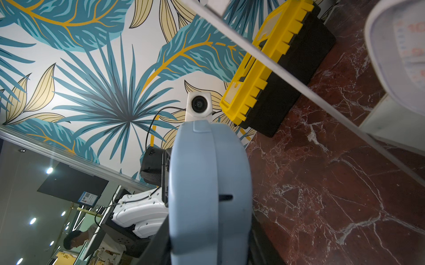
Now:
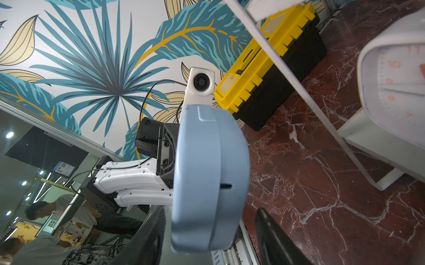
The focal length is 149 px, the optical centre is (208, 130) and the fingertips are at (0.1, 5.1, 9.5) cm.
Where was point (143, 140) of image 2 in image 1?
[148, 171]
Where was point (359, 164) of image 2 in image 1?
[399, 163]
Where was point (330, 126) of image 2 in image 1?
[348, 123]
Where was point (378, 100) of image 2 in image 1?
[407, 79]
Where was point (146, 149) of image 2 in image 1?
[151, 179]
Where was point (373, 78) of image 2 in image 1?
[391, 52]
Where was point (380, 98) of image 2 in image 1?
[409, 77]
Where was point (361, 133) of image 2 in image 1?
[391, 126]
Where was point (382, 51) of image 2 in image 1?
[397, 14]
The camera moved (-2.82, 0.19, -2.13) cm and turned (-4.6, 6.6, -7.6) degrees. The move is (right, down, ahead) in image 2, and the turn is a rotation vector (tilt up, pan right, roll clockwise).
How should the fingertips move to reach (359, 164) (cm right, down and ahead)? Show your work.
Same point in image 1: (399, 163)
Lens distortion: small
Without the rotation = (399, 163) rotated by (4.6, -6.6, 7.6) degrees = (352, 168)
Parallax in x = 352 − 359 = -7 px, too small to triangulate
Depth ≈ 20.6 cm
Right of the camera ≈ 20.8 cm
Down from the camera ≈ 4.4 cm
From the fingertips = (right, down, depth) − fingertips = (20.8, 4.4, 20.6) − (0.1, 5.1, 9.5) = (20.7, -0.7, 11.1) cm
Between the fingers? no
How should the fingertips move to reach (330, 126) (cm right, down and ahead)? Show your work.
Same point in image 1: (348, 123)
Lens distortion: small
Without the rotation = (348, 123) rotated by (4.6, -6.6, 7.6) degrees = (319, 128)
Parallax in x = 319 − 330 = -11 px
Pixels from centre = 319 − 208 = 111 px
Depth = (focal length × move right − pixels from centre × move ahead) ÷ parallax = (149 × (-2.82) − 111 × (-2.13)) ÷ (-11) = (-420.18 − (-236.43)) ÷ (-11) = -183.75 ÷ (-11) = 16.7 cm
Right of the camera = (x − centre x) × depth ÷ focal length = (330 − 208) × 16.7 ÷ 149 = 13.7 cm
Down from the camera = (y − centre y) × depth ÷ focal length = (126 − 130) × 16.7 ÷ 149 = -0.4 cm
From the fingertips = (right, down, depth) − fingertips = (13.7, -0.4, 16.7) − (0.1, 5.1, 9.5) = (13.6, -5.5, 7.2) cm
Between the fingers? no
